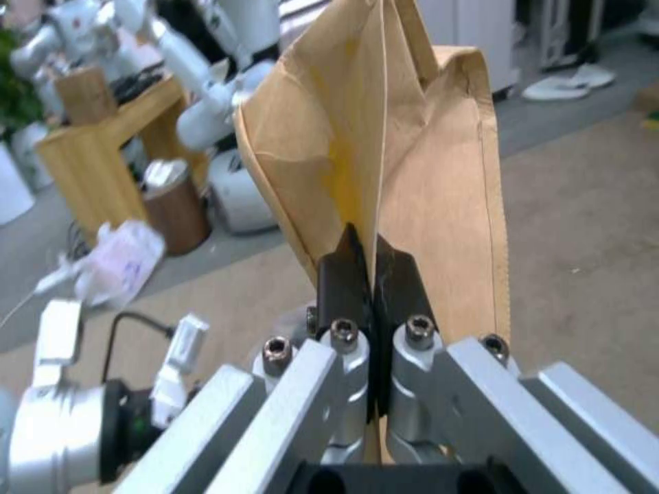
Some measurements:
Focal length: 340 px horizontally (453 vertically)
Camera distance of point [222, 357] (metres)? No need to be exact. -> 1.04 m.
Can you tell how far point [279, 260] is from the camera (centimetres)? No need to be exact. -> Roughly 133 cm.
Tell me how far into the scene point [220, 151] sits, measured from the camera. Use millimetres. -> Around 1587 mm.
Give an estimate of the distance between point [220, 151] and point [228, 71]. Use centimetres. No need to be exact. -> Roughly 27 cm.
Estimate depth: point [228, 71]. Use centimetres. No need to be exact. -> It's roughly 150 cm from the lens.
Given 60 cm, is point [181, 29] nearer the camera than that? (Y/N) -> N
